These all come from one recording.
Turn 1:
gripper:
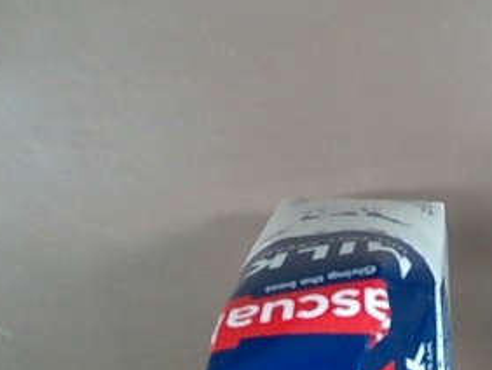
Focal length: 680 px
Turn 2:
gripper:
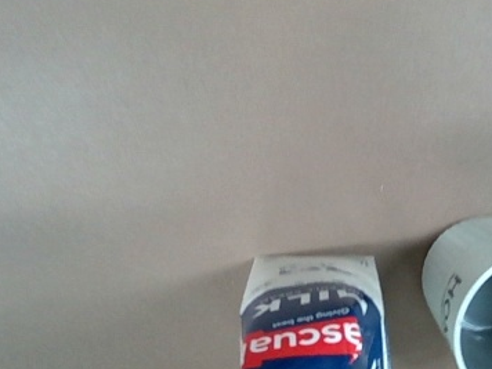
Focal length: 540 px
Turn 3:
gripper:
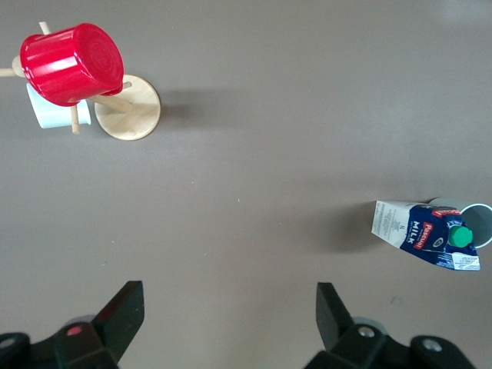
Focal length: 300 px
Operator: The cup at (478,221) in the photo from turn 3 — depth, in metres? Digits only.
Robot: 0.572
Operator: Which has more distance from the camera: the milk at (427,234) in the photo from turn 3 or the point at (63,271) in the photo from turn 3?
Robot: point at (63,271) in the photo from turn 3
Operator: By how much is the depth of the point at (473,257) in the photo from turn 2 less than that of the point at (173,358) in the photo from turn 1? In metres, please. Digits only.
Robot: 0.145
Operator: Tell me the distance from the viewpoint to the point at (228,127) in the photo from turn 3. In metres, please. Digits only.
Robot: 0.595
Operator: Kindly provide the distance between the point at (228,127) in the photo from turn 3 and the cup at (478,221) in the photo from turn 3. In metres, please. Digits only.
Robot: 0.520
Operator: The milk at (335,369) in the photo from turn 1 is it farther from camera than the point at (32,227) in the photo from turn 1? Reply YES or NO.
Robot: NO.
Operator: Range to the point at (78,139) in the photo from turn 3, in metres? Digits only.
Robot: 0.589
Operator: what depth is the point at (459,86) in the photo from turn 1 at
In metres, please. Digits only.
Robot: 0.362
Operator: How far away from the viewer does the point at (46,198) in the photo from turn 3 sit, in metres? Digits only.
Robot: 0.601
